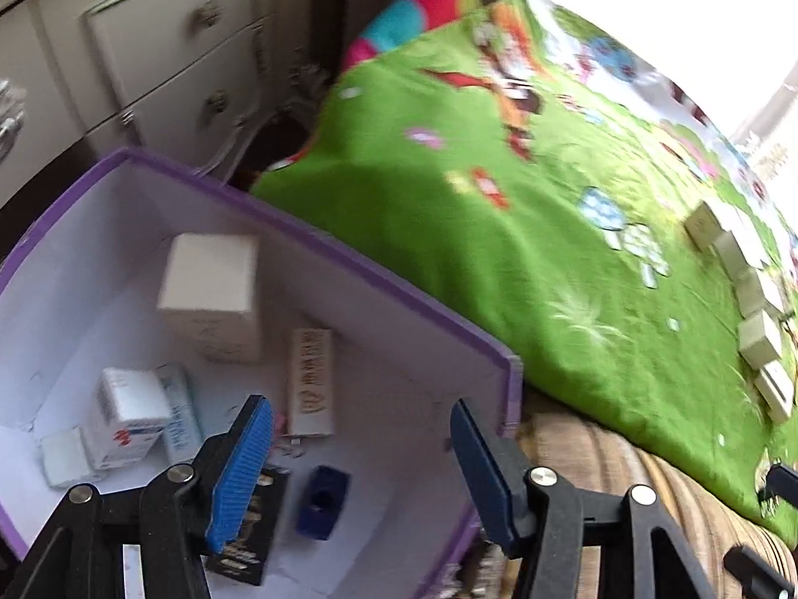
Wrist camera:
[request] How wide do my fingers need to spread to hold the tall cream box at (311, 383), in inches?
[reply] 1.3 in
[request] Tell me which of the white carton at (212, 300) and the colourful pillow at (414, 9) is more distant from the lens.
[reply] The colourful pillow
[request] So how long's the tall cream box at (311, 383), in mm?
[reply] 80 mm
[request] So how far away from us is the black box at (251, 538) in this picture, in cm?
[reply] 18.6 cm
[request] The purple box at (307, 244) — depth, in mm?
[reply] 193 mm
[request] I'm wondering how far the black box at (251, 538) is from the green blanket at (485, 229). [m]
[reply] 0.228 m
